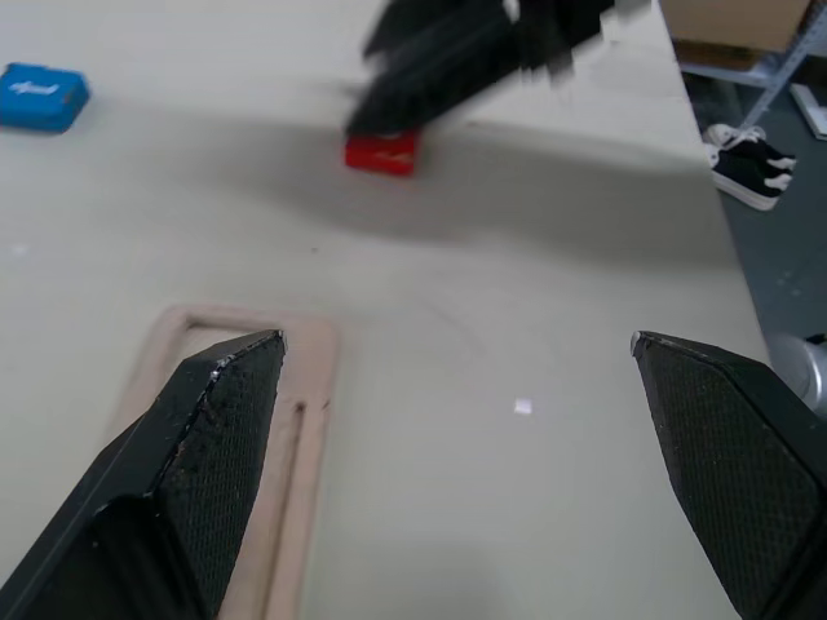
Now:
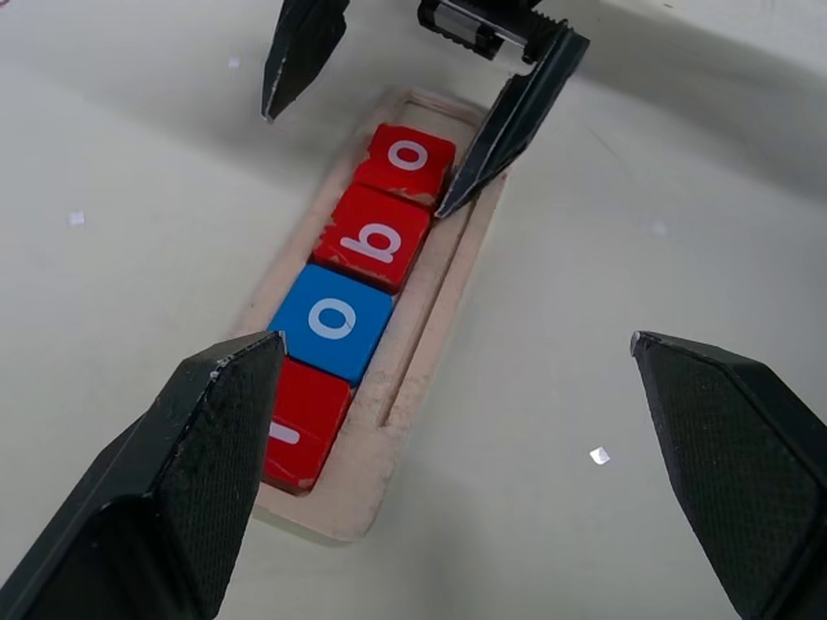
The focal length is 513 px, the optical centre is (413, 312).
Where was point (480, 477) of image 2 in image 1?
out of view
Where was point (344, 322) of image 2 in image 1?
out of view
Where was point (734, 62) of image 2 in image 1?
[553, 185]
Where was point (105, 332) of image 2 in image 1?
out of view
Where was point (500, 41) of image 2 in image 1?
moved
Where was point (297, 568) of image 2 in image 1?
out of view
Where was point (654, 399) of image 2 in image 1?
on the gripper
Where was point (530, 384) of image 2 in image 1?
out of view
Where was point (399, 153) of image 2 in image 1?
hidden
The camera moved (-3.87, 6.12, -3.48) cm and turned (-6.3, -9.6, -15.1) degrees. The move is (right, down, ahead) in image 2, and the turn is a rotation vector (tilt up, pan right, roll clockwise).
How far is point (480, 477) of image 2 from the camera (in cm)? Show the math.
Same point in image 1: out of view, so can't triangulate
Estimated depth ≈ 14.4 cm
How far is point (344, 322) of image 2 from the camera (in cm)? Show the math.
Same point in image 1: out of view, so can't triangulate
Estimated depth ≈ 15.3 cm
